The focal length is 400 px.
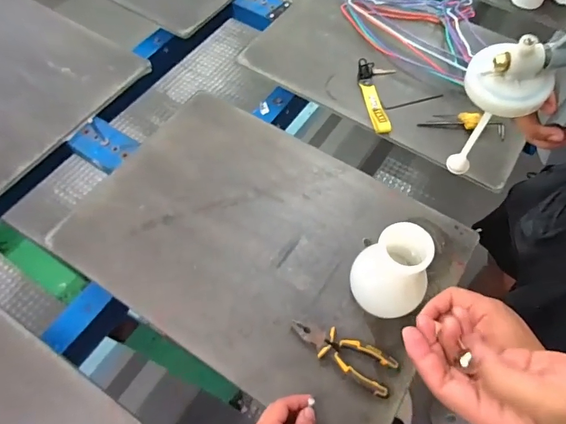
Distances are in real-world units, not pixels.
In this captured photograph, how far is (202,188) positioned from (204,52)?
161.7cm

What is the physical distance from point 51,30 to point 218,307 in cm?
79.3

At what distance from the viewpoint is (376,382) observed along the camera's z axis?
526 millimetres

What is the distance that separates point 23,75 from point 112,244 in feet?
1.502

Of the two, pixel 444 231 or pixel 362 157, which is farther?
pixel 362 157

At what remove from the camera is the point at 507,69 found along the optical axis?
32.2 cm

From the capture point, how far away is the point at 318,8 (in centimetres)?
93.1

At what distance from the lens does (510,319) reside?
0.365 m

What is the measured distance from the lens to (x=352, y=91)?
0.805 metres

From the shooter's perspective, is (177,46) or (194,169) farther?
(177,46)

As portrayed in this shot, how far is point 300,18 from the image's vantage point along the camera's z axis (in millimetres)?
908

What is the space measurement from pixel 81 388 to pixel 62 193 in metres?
1.381

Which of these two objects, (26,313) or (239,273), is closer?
(239,273)

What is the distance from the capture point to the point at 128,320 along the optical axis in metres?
0.782

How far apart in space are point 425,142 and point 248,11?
54.9 cm

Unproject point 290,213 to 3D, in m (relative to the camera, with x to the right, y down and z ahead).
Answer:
(0.013, 0.003, 0.673)

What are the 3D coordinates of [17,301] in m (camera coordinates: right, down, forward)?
(-0.929, 0.317, 1.476)

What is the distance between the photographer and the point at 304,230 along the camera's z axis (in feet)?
2.154

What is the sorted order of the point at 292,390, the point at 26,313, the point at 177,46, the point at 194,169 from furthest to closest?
the point at 26,313 → the point at 177,46 → the point at 194,169 → the point at 292,390

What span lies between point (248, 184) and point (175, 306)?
0.235 meters

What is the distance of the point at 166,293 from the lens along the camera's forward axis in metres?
0.611

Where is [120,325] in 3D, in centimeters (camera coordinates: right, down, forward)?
(-30.1, 21.1, 76.8)

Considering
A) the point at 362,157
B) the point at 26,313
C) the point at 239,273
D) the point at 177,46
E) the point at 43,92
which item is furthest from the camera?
the point at 362,157
